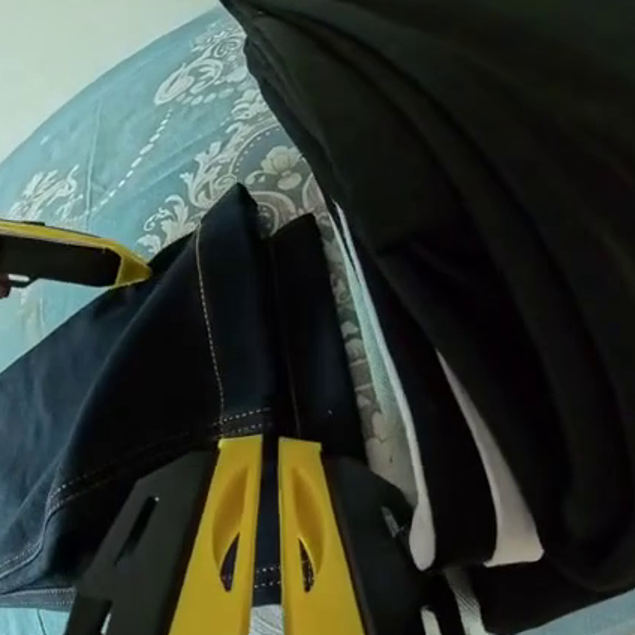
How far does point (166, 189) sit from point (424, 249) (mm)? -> About 432 millimeters.
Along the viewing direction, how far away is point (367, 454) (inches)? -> Point (367, 454) sits about 8.6 inches away.
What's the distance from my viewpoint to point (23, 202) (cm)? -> Its depth is about 72.0 centimeters.
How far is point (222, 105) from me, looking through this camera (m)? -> I'd say 0.534 meters.
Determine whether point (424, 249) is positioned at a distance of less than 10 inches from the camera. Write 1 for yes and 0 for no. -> 1
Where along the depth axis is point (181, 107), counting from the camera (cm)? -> Somewhere near 59.3 centimeters.
